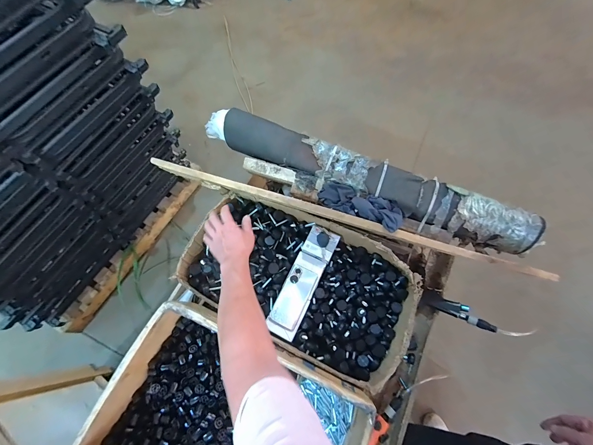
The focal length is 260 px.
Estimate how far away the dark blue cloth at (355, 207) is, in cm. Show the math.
Opposite edges: (319, 190), (402, 223)
Actual span ≈ 23.4 cm
Apparent span = √((402 - 319)² + (223 - 190)²) = 89 px
Depth = focal length · actual span / apparent span = 260 · 23.4 / 89 = 68.4 cm
